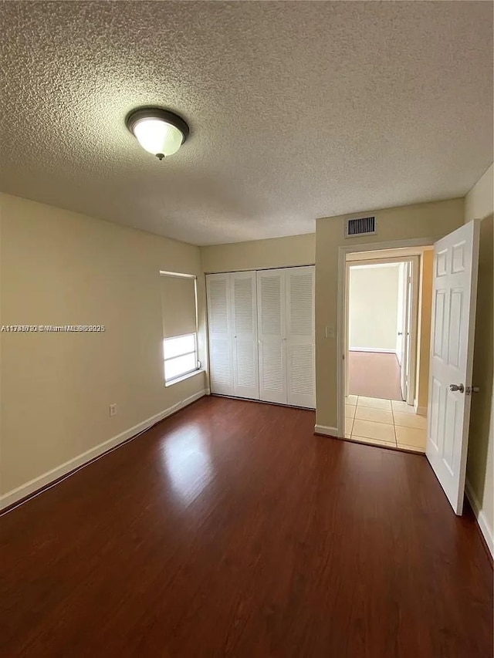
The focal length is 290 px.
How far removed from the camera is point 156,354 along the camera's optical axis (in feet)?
12.2

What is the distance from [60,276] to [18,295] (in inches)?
15.1

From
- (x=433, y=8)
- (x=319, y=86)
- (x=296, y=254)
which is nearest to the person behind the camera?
(x=433, y=8)

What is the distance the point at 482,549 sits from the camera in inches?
69.8

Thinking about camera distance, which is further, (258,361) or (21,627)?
(258,361)

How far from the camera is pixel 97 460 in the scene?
113 inches

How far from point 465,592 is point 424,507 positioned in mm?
642

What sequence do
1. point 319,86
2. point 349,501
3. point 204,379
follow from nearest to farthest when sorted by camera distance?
1. point 319,86
2. point 349,501
3. point 204,379

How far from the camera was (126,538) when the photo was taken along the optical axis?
1.93m

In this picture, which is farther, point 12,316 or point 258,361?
point 258,361

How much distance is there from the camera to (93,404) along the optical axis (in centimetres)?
291

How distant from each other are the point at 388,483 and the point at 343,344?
4.46 ft

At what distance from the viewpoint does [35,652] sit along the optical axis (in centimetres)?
130

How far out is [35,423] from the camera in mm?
2430

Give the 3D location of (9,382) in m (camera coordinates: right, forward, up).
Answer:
(-1.87, 2.26, -0.42)

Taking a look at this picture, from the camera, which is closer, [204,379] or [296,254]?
[296,254]

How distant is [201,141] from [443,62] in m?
1.10

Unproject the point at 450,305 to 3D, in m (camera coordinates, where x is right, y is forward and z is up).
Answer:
(1.56, 2.21, 0.18)

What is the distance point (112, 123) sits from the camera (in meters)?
1.40

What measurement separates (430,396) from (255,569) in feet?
7.01

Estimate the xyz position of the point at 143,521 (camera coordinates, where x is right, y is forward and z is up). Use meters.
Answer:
(-0.75, 2.07, -1.39)

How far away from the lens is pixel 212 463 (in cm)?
279

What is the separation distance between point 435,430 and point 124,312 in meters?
3.32
